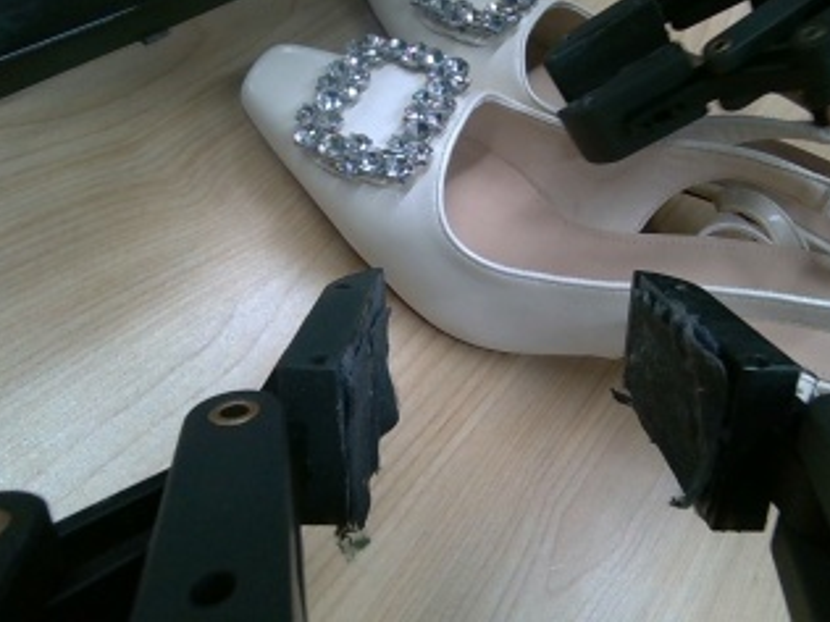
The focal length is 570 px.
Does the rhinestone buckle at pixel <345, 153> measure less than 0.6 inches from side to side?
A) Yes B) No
B)
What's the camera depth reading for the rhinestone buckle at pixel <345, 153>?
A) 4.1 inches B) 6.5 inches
B)
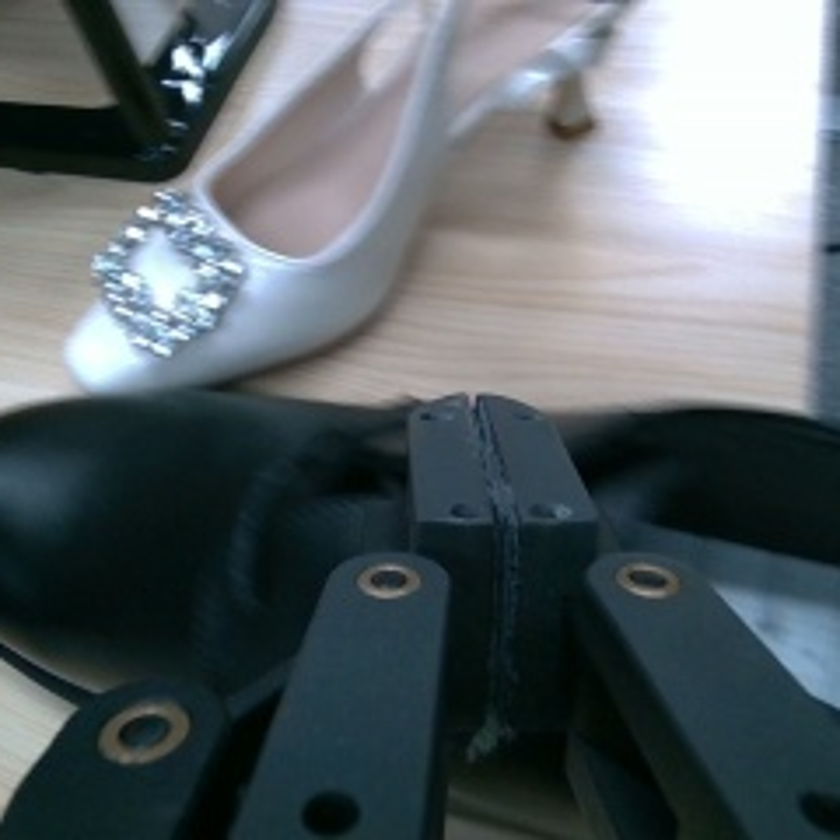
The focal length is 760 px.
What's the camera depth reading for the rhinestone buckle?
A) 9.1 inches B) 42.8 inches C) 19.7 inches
A)
